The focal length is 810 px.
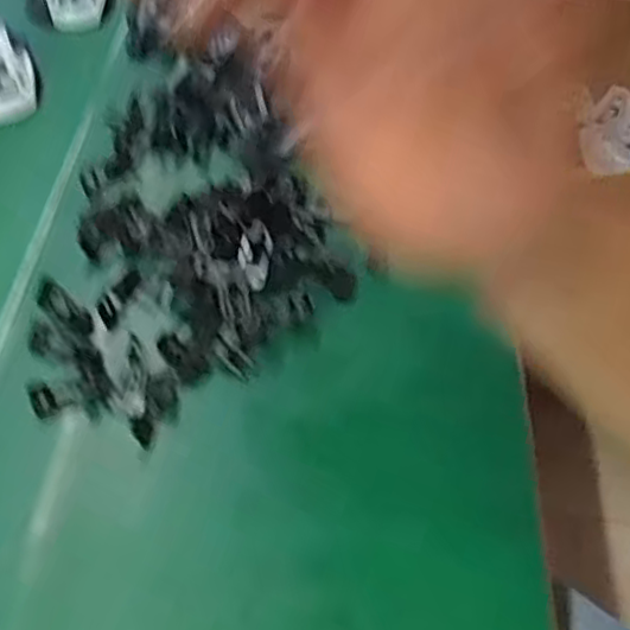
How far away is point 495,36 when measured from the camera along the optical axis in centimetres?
119.7

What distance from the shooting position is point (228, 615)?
0.368 metres

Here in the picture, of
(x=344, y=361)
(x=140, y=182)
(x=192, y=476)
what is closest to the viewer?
(x=192, y=476)

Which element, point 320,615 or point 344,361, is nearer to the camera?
point 320,615

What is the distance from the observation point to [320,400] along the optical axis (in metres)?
0.448

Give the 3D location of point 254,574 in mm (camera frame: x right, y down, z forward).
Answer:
(-29, 123, 384)

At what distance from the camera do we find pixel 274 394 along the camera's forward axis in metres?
0.447

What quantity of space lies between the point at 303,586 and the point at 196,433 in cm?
9.9

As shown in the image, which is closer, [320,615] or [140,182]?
[320,615]

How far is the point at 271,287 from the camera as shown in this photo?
1.568ft

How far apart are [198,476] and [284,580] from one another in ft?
0.226

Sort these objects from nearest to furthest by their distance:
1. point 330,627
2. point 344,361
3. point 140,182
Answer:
1. point 330,627
2. point 344,361
3. point 140,182

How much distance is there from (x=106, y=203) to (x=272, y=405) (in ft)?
0.560

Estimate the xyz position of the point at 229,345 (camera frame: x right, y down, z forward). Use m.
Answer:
(-0.048, 0.017, 0.451)

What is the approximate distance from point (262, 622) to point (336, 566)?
44mm

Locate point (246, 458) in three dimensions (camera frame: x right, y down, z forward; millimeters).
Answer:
(-36, 75, 423)

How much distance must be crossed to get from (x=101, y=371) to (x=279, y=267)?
0.399 ft

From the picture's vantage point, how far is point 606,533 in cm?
108.9

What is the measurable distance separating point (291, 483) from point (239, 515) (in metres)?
0.032

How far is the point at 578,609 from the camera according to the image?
1.570 feet

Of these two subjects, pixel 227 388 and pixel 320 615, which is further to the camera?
pixel 227 388

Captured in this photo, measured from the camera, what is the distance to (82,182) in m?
0.514

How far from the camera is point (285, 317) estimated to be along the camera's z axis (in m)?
0.467
